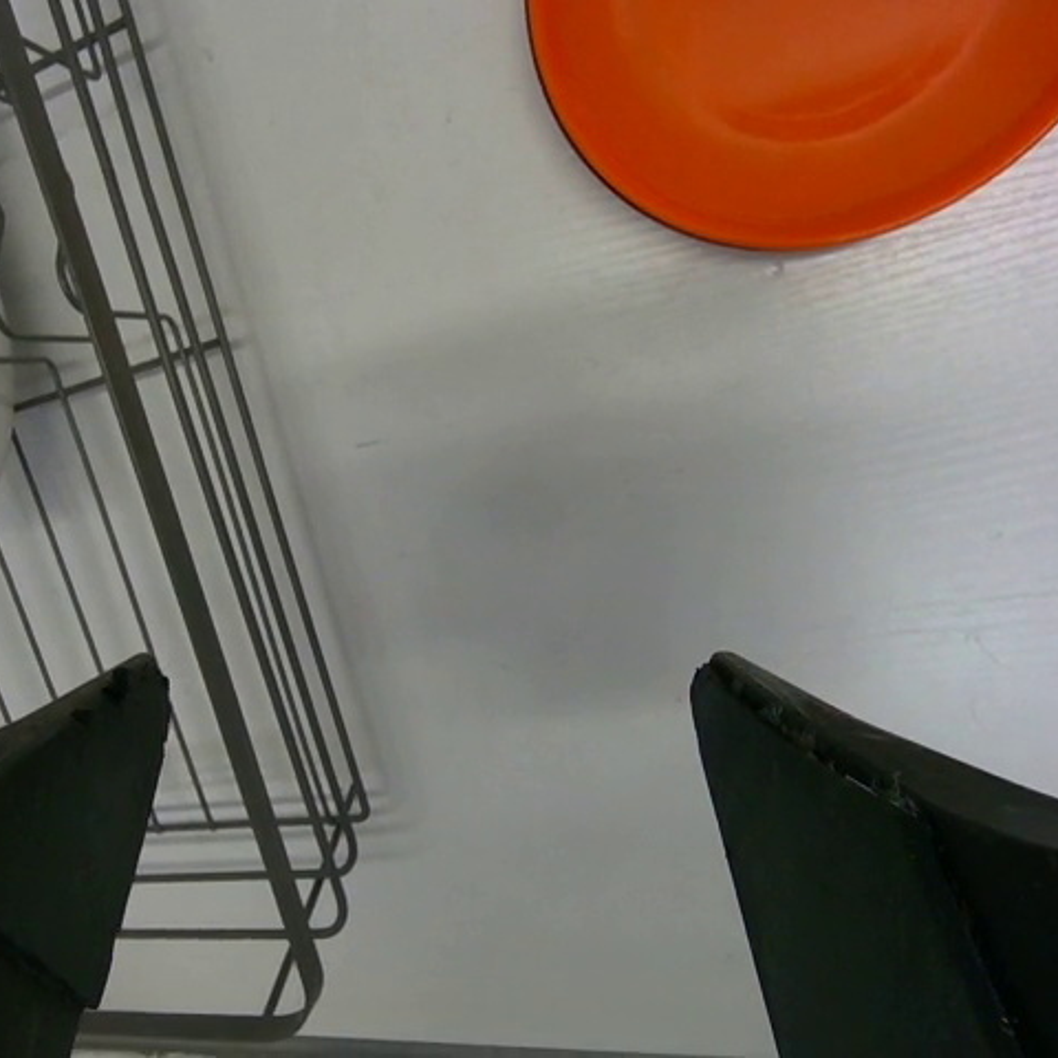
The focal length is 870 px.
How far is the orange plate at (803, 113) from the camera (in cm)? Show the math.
Physical span ≈ 12.3 cm
Edges: (560, 125), (1056, 125)
Span in pixels = 1056 - 560 = 496 px
Distance = focal length * physical span / span in pixels = 870 * 12.3 / 496 = 21.6 cm
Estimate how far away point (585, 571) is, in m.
0.305
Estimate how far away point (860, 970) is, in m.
0.091
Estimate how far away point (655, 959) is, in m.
0.339
